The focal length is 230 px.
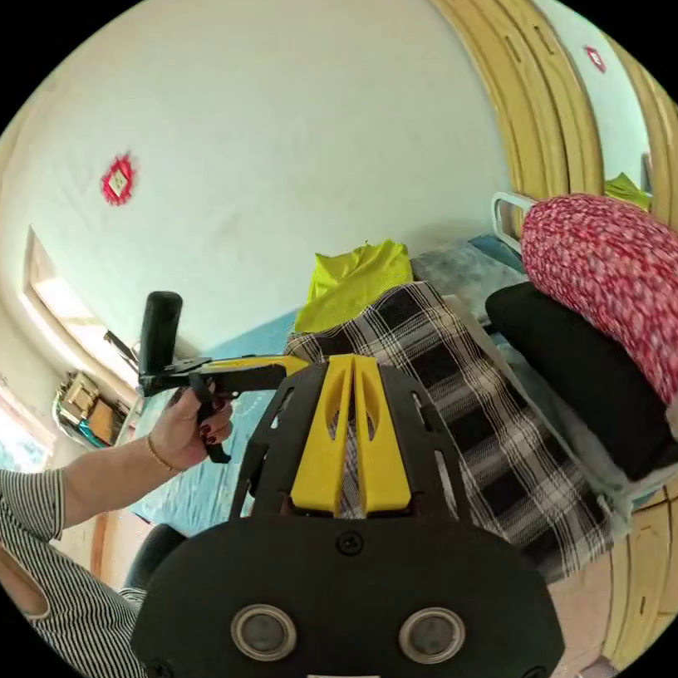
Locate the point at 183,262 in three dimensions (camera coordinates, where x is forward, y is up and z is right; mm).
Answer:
(1211, 481, -937)

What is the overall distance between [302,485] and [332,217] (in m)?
1.15

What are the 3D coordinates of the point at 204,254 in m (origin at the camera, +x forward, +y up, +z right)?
(1.177, 0.490, -0.760)

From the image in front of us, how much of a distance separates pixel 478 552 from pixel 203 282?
1.59 metres

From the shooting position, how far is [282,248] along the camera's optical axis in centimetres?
114.9

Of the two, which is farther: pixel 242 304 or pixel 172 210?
pixel 242 304

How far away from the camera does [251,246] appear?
114.5 cm

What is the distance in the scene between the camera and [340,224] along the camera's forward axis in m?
1.05

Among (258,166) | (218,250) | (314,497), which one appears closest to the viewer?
(314,497)

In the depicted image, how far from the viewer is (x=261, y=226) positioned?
1068 mm

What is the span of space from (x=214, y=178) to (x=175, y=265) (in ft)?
2.02

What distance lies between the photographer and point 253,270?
1.25m

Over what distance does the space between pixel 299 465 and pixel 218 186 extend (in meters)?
1.28

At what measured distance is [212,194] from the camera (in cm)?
93.9

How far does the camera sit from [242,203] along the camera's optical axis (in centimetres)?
98.5

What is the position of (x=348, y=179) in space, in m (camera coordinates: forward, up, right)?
(0.897, 0.697, 0.033)

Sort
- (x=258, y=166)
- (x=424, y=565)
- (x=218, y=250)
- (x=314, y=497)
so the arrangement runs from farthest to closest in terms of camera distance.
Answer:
1. (x=218, y=250)
2. (x=258, y=166)
3. (x=314, y=497)
4. (x=424, y=565)

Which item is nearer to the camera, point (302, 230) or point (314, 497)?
point (314, 497)

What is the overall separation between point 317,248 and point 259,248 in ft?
1.01

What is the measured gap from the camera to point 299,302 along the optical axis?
1369 millimetres

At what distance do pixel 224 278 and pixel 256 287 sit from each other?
0.20 metres

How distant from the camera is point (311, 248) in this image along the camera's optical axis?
3.745ft

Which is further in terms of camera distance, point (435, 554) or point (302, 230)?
point (302, 230)
